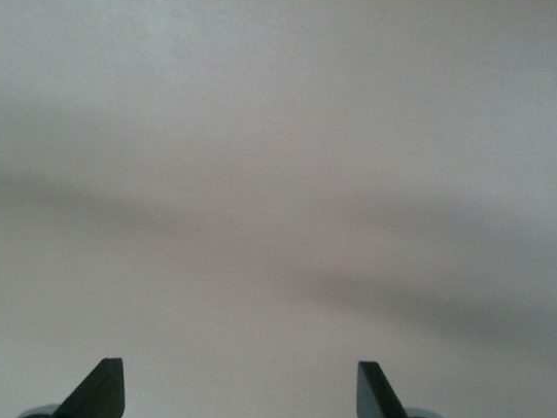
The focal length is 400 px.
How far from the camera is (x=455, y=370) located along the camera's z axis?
0.435 metres

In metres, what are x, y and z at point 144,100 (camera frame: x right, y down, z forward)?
(-0.136, -0.110, 0.404)

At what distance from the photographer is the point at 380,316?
0.430 metres

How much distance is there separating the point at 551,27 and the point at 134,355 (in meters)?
0.548

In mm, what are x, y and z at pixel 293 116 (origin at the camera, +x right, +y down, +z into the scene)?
(15, -89, 392)

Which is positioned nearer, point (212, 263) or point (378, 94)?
point (378, 94)

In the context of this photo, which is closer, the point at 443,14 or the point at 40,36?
the point at 443,14

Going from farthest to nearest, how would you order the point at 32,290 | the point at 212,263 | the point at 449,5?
the point at 32,290 → the point at 212,263 → the point at 449,5

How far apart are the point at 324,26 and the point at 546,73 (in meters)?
0.200

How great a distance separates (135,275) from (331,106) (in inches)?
11.22

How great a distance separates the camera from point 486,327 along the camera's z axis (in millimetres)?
420

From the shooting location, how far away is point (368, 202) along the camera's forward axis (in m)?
0.404

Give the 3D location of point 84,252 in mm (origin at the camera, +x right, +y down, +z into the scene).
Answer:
(-224, 51, 453)

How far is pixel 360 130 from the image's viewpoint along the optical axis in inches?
15.28

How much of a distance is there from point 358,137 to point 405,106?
5.0 centimetres

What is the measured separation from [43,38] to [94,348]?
1.170 ft

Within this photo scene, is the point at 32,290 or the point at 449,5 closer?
the point at 449,5

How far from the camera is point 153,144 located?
414 mm

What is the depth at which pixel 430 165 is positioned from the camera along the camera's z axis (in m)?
0.388

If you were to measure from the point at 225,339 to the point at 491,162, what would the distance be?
13.31 inches

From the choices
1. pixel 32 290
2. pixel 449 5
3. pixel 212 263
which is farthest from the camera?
pixel 32 290

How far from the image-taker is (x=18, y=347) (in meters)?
0.497

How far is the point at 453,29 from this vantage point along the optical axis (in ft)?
1.179
